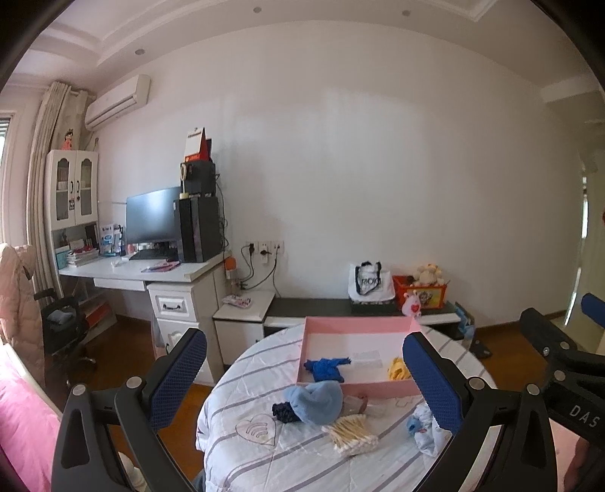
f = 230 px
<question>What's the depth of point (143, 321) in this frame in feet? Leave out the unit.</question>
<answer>7.8</answer>
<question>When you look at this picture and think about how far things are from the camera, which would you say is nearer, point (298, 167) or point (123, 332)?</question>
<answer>point (298, 167)</answer>
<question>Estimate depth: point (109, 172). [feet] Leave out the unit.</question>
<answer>6.5</answer>
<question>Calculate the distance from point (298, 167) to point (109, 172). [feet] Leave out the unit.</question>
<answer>7.6</answer>
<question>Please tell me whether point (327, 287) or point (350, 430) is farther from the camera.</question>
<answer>point (327, 287)</answer>
